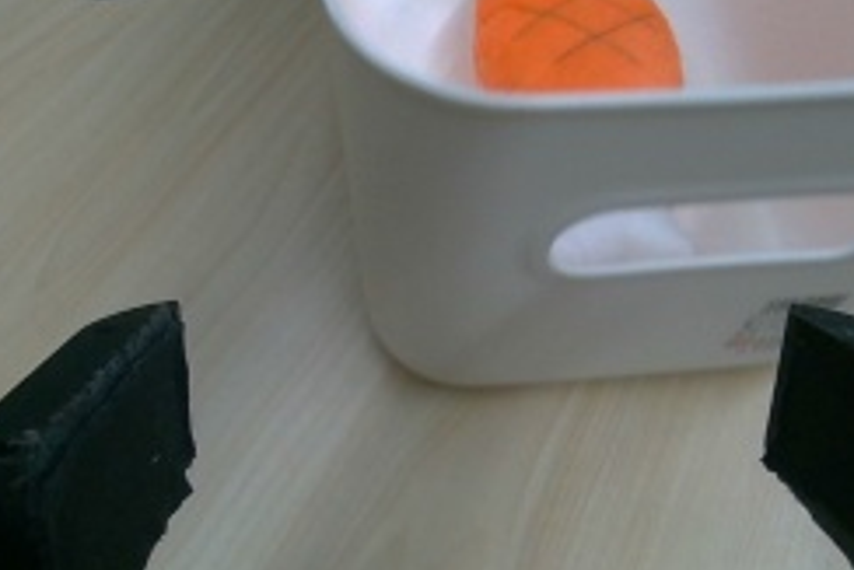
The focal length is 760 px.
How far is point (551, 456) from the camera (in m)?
0.26
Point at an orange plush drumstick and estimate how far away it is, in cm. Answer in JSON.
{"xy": [575, 33], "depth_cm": 28.4}
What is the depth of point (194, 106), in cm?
32.8
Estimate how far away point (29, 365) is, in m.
0.27
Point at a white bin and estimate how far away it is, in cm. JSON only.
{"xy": [565, 285], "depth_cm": 19.8}
